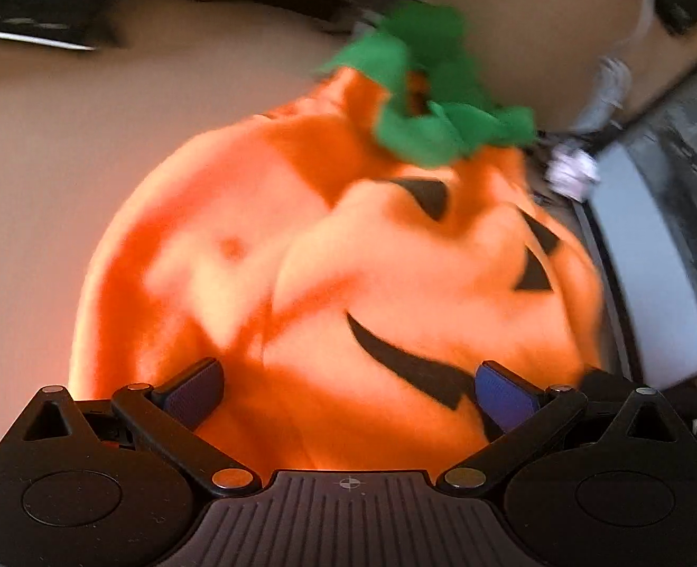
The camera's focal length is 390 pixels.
Which one is more distant from the lens: the spot at pixel x=213, y=60 or the spot at pixel x=549, y=439?

the spot at pixel x=213, y=60

Given the spot at pixel x=626, y=69 and the spot at pixel x=229, y=499, return the one closer to the camera.

the spot at pixel x=229, y=499

How far does the camera sit from the spot at pixel x=643, y=304 (centimeters)? No need to be exact.

34 centimetres

From the spot at pixel x=229, y=499, how far is the spot at pixel x=643, y=304 (centimeters)? No need to be exact.

43 centimetres

i need the depth for the spot at pixel x=105, y=321
Give it in centimeters. No need to be exact.

13 centimetres

Q: distance between the spot at pixel x=549, y=439 and the spot at pixel x=626, y=69 (centimeters)? No need to be exact.

55 centimetres

